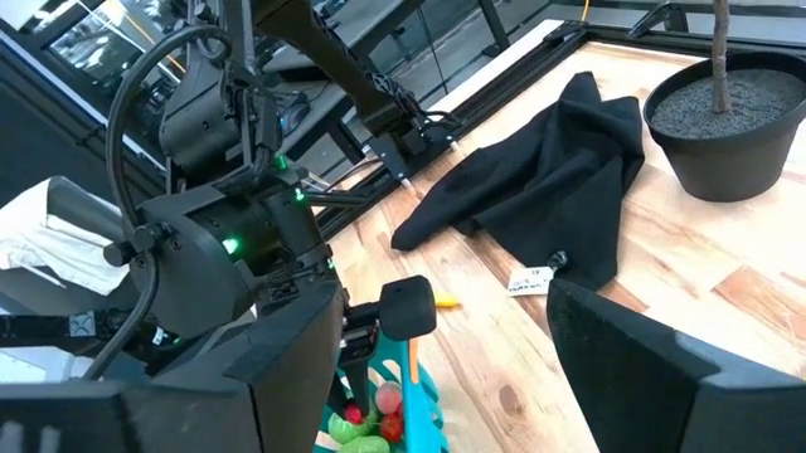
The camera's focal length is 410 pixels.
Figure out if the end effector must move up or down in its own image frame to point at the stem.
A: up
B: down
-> A
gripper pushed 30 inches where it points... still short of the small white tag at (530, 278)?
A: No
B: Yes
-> A
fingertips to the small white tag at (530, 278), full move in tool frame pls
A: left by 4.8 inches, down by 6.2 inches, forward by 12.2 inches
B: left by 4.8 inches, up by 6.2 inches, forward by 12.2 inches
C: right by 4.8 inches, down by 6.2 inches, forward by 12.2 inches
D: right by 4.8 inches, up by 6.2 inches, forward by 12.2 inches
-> C
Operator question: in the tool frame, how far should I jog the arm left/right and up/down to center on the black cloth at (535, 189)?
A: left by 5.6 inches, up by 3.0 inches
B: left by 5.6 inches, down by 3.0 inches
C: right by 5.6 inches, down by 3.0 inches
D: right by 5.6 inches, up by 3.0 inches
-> C
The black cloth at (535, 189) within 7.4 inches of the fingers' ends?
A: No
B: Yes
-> A
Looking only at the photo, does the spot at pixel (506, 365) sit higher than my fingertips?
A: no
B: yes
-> A
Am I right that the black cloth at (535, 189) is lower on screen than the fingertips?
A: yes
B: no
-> B
